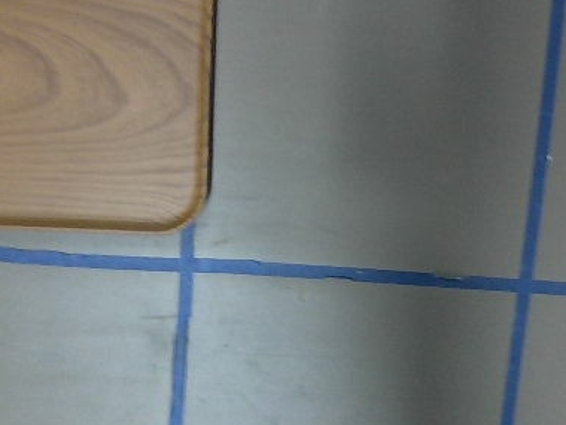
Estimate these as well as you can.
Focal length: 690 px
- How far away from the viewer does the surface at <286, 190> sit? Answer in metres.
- I'd estimate 0.483m.
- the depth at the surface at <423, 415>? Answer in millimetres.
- Roughly 502mm from the viewpoint.
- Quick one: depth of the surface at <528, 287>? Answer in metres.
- It's about 0.489m away.
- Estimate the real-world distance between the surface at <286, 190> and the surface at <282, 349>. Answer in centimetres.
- About 11.6cm.
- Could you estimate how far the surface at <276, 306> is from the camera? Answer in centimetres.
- About 49.4cm.
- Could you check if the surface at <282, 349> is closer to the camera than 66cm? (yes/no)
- yes
